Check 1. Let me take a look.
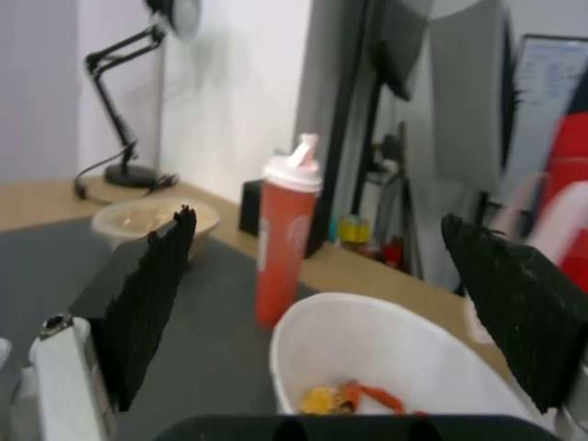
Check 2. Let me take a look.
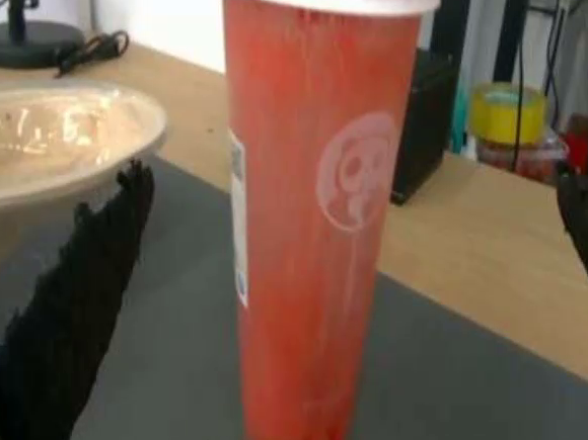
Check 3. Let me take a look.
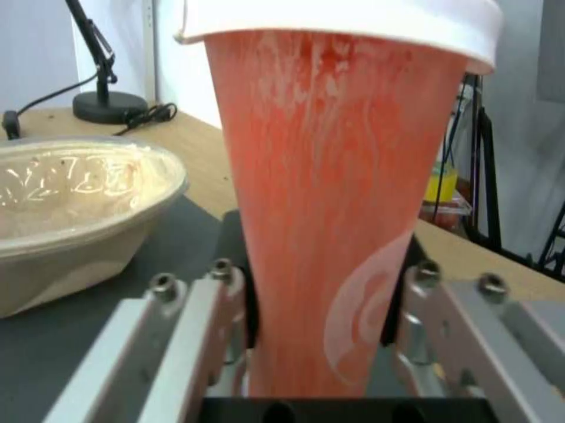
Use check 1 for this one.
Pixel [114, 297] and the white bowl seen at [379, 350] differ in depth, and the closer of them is pixel [114, 297].
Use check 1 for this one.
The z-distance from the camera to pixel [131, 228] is 53.7 cm.
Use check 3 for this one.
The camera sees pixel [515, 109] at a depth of 195.4 cm.
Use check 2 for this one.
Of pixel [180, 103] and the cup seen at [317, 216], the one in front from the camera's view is the cup seen at [317, 216].
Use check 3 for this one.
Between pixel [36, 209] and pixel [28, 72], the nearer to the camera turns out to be pixel [36, 209].
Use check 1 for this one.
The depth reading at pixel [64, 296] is 43.7 cm.
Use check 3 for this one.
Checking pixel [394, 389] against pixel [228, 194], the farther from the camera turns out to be pixel [228, 194].
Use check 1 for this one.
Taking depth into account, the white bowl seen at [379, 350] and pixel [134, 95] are 108.3 cm apart.
